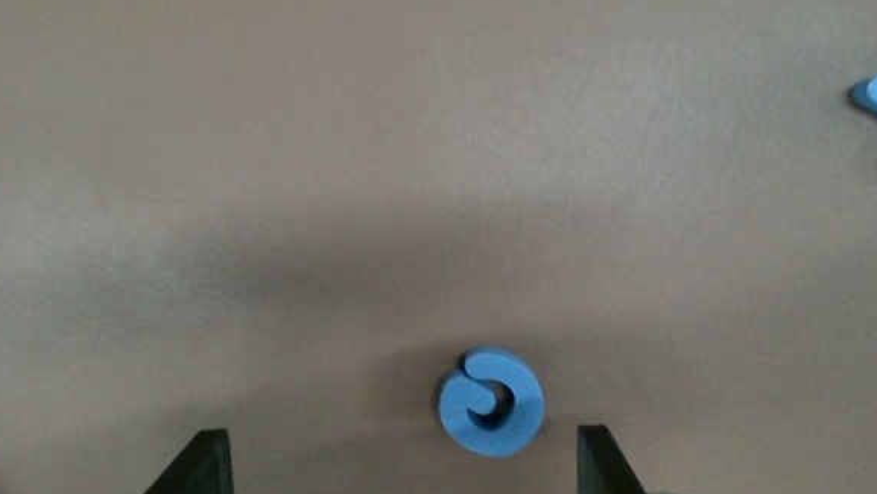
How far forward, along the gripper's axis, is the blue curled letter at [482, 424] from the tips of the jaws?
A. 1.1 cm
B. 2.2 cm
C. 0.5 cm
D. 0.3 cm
B.
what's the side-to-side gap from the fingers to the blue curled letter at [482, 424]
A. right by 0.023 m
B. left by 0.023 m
A.
